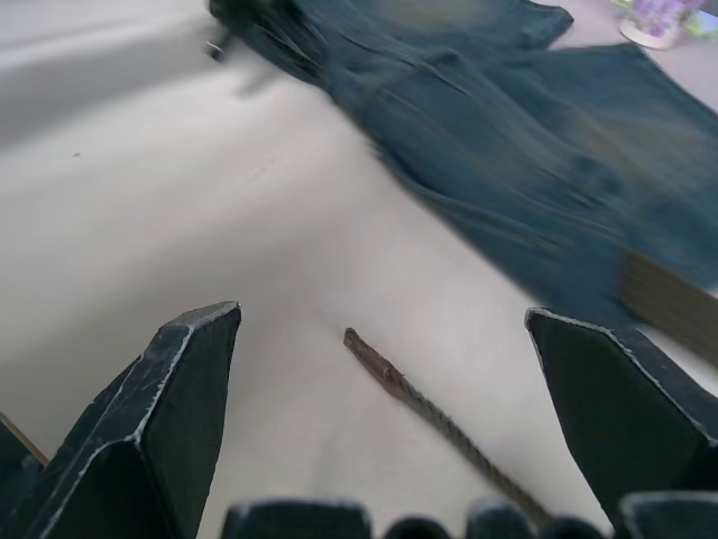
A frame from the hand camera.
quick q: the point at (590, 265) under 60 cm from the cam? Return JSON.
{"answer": true}

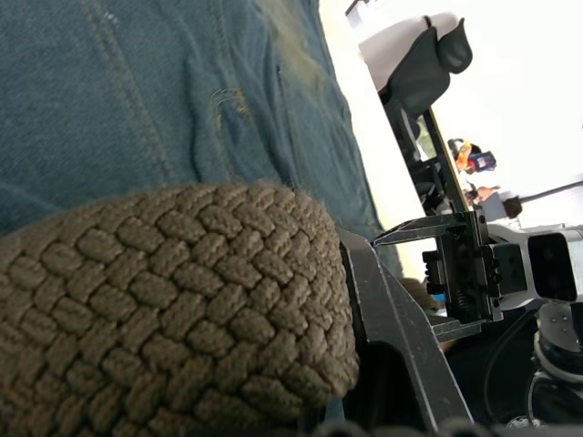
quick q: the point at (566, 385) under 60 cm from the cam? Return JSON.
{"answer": true}

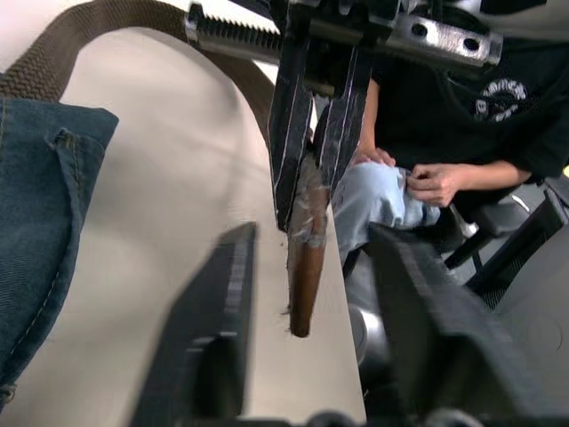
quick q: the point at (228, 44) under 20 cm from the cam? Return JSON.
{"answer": true}

